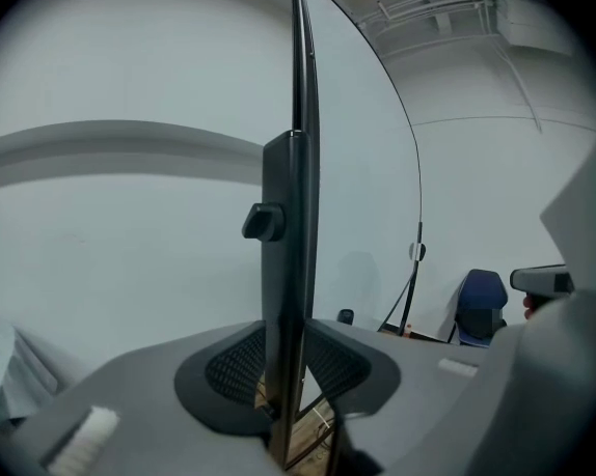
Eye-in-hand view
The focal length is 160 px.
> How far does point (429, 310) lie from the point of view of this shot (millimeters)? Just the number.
1208
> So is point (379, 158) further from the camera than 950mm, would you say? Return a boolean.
true
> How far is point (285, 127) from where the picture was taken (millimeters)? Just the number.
724
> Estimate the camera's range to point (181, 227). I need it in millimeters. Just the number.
494
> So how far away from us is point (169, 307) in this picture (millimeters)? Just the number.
452
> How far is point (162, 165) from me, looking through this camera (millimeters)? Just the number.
424
